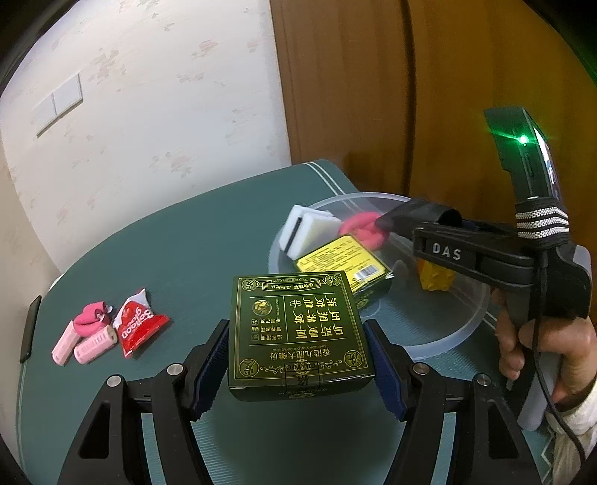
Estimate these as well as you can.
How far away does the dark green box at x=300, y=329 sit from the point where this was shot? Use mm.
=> 104 millimetres
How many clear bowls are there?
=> One
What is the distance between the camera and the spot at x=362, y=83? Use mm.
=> 262 millimetres
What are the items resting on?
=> Table
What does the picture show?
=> A gripper holds a dark green box with gold writing above a green table, with a clear bowl of items, a few small things on the left, and a hand holding another gripper device on the right.
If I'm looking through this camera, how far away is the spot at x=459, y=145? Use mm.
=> 190 millimetres
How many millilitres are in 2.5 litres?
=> There are 2,500 millilitres in 2.5 litres.
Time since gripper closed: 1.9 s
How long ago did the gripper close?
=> The gripper closed 1.9 s ago.
